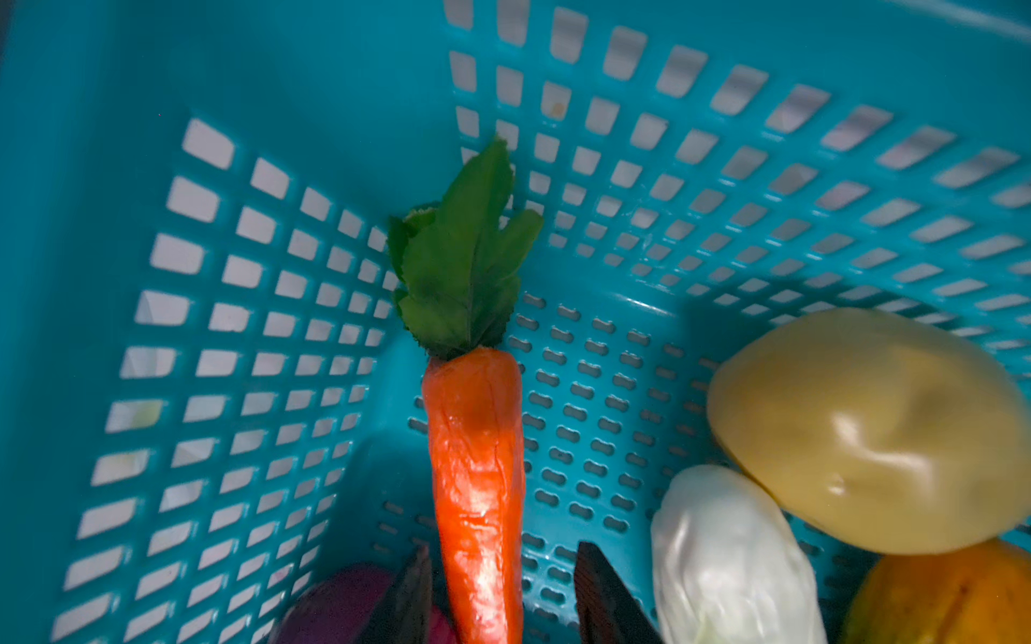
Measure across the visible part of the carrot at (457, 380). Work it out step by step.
Physical span ≈ 13.1 cm
Endpoints: (447, 586), (468, 162)
Span in pixels = √((468 - 447)² + (586 - 162)²) = 425 px
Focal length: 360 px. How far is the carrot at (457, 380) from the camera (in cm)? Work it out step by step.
Distance from the camera = focal length · physical span / span in pixels = 360 · 13.1 / 425 = 11.1 cm
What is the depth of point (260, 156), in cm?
8.1
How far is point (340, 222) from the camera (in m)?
0.108
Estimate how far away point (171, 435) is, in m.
0.083
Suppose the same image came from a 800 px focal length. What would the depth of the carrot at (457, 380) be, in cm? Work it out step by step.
Distance from the camera = focal length · physical span / span in pixels = 800 · 13.1 / 425 = 24.7 cm
